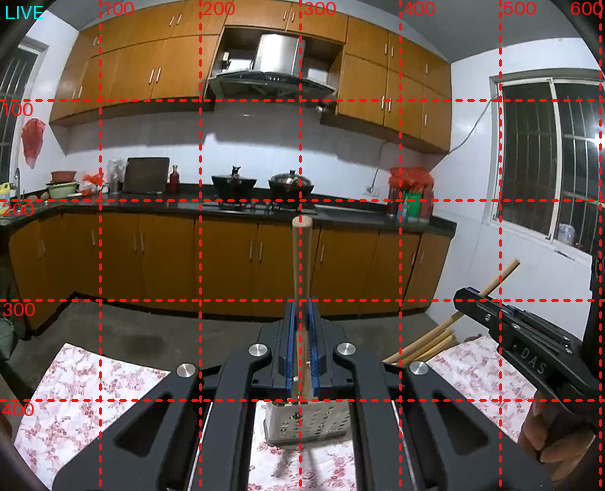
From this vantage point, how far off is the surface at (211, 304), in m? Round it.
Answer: 1.4m
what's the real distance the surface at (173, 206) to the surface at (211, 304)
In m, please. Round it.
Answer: 0.7m
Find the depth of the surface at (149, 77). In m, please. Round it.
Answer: 1.0m
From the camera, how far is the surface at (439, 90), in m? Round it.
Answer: 1.5m
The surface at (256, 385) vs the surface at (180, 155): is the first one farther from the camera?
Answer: No
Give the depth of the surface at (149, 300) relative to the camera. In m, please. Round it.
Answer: 1.3m
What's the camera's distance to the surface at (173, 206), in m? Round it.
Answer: 1.2m
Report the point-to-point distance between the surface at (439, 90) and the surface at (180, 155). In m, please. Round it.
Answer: 2.3m
